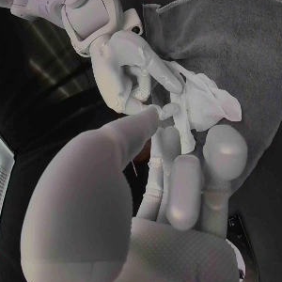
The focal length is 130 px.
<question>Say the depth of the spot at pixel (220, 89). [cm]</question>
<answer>~14cm</answer>
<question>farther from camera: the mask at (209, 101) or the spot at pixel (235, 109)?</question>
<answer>The mask at (209, 101)</answer>
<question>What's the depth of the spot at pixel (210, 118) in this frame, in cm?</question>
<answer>~17cm</answer>
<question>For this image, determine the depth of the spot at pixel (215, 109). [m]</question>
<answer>~0.15m</answer>
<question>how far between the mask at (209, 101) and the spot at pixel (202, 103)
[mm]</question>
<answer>~15mm</answer>
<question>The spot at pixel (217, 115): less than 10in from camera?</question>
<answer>Yes</answer>
